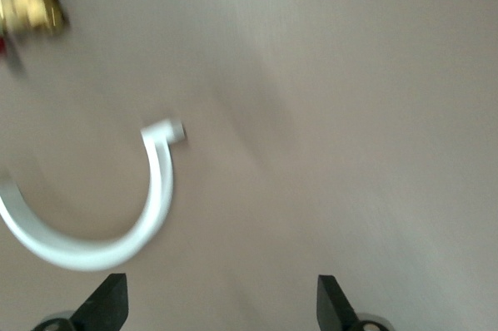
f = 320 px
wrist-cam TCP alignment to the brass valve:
Left: 6.0in, up: 7.0in
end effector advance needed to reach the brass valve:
3.7in
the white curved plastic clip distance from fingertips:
7.4in
